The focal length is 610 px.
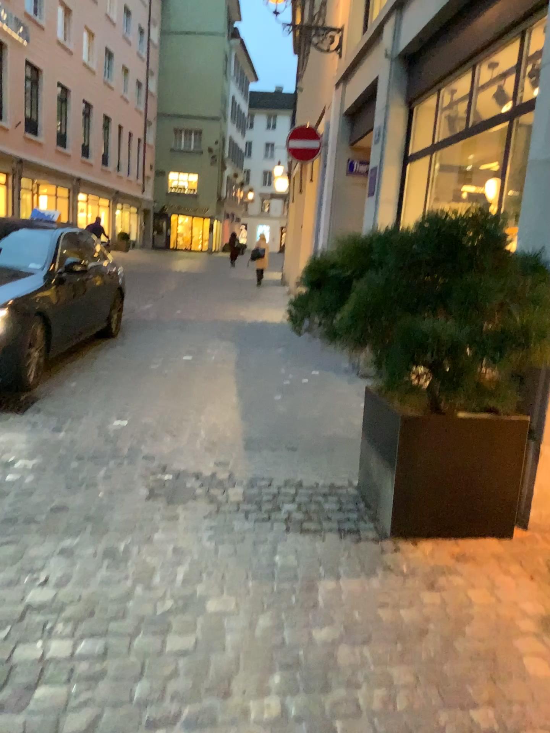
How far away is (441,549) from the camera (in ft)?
9.14

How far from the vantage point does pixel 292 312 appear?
2865 mm

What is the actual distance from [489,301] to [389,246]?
1.58ft

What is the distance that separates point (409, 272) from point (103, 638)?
5.91ft

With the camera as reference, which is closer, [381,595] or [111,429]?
[381,595]

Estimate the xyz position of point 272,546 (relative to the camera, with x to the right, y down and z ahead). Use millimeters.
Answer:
(-8, 845, 2721)

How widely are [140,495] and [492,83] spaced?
346cm

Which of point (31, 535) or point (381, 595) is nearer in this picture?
point (381, 595)

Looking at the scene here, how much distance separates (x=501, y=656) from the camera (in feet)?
6.70

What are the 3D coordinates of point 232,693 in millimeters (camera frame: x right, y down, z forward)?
(-124, 993, 1802)

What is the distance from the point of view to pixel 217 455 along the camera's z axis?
3.88 meters

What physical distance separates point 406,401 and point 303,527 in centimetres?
92

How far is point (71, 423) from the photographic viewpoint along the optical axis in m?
4.40

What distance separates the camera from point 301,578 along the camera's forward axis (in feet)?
8.11

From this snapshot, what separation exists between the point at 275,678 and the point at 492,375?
4.53 ft

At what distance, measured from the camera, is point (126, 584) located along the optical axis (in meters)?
2.35

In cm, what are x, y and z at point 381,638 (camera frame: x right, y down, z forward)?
(37, 97, 210)

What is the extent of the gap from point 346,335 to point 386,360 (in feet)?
0.73

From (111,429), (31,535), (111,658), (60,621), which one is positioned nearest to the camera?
(111,658)

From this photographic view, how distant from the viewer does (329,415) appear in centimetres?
491

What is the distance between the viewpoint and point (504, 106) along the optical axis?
12.8 feet

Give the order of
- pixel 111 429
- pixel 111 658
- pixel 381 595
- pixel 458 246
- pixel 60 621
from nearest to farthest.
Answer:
pixel 111 658 → pixel 60 621 → pixel 381 595 → pixel 458 246 → pixel 111 429
